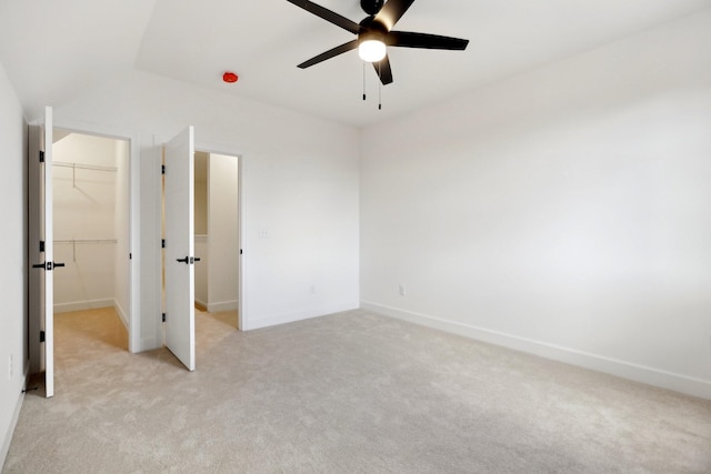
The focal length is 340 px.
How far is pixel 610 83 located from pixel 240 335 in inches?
160

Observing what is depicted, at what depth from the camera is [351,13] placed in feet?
7.59

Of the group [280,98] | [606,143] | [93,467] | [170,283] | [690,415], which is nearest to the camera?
[93,467]

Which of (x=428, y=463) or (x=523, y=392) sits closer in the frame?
(x=428, y=463)

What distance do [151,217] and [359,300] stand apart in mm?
2850

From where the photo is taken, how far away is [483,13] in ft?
7.55

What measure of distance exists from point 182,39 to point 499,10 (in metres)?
2.32

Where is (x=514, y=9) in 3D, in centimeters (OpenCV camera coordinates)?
(106, -152, 226)

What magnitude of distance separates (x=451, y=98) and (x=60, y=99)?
11.7ft

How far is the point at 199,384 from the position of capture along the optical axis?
2459mm

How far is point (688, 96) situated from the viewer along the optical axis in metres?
2.37

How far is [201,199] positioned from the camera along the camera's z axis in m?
5.76

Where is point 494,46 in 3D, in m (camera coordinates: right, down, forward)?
(1.11, -1.52, 2.71)

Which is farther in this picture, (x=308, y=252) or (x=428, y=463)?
(x=308, y=252)

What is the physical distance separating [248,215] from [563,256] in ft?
10.4

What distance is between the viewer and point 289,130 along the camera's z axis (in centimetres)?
419

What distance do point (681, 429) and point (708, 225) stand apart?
1.33m

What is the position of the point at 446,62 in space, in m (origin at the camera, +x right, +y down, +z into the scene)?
(0.79, -1.53, 2.97)

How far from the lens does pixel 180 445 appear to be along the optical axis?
175cm

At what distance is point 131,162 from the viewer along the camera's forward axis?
311 cm

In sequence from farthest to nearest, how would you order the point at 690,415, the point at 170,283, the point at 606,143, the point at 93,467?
the point at 170,283, the point at 606,143, the point at 690,415, the point at 93,467

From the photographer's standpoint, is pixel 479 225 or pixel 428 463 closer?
pixel 428 463

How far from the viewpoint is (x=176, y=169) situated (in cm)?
298
